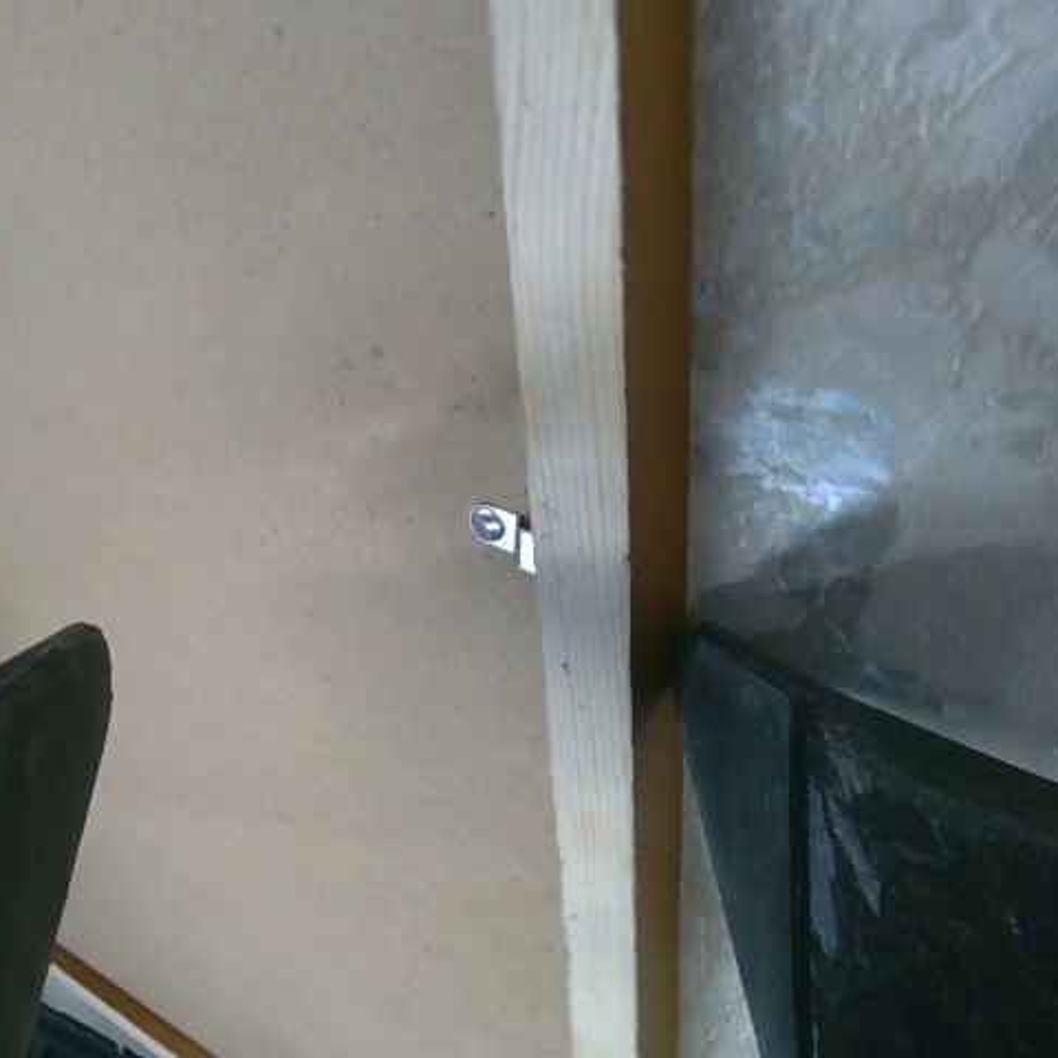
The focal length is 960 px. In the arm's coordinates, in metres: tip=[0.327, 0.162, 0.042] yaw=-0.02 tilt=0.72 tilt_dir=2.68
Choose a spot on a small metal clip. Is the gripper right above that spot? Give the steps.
Small metal clip: pixel (497, 527)
Where the gripper would land: (486, 563)
Offset right in the image ≈ 0.002 m
Offset up in the image ≈ 0.008 m
Image right, in the arm's axes = (cos(yaw), sin(yaw)) = (cos(-0.02), sin(-0.02)) = (1.000, -0.020)
Image up, in the arm's axes = (-sin(yaw), cos(yaw)) = (0.020, 1.000)
Move = offset right × image right + offset up × image up = 0.002 × (1.000, -0.020) + 0.008 × (0.020, 1.000) = (0.002, 0.008) m
Goal = tip + move = (0.327, 0.162) + (0.002, 0.008) = (0.329, 0.170) m
Distance to move = √(0.002² + 0.008²) = 0.008 m
Lined up (within 0.02 m)? 0.008 < 0.02, so yes
